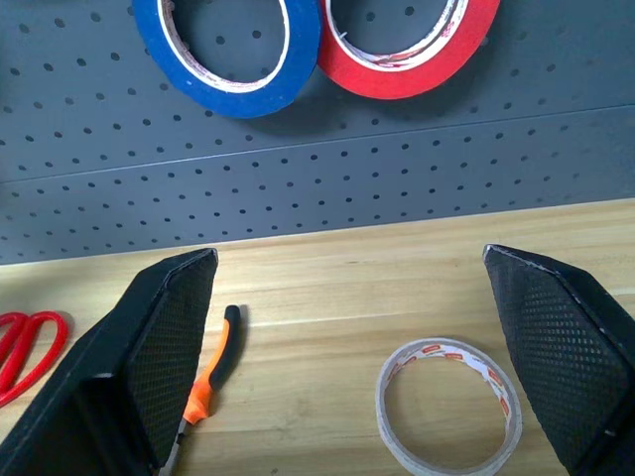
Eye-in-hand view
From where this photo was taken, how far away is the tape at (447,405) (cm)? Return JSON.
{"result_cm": 26.4}
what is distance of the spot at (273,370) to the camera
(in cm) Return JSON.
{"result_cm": 29.9}
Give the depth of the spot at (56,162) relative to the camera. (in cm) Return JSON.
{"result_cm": 33.6}
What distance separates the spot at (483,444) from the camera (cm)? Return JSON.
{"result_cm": 24.4}
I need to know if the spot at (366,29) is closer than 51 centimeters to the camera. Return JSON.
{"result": true}
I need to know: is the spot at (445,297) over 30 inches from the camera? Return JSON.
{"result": false}
